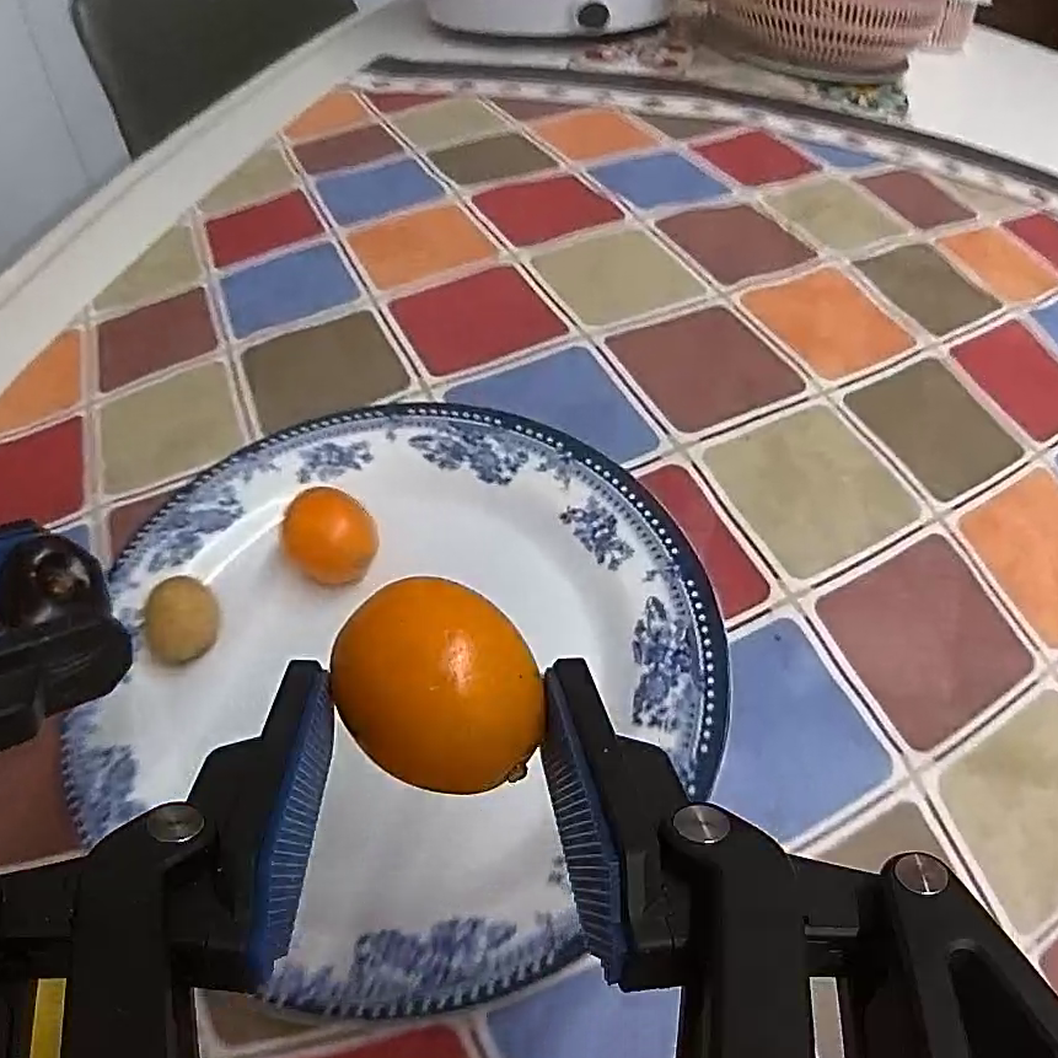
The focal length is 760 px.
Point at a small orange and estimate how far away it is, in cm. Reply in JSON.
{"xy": [434, 682], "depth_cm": 10.8}
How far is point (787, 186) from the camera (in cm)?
40.2
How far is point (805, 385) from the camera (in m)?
0.298
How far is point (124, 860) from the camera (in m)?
0.069
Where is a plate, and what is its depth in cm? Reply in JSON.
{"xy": [434, 903], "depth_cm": 18.7}
